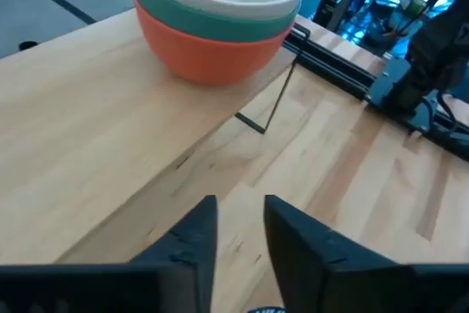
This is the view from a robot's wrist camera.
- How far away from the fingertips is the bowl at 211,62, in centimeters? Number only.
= 16.7
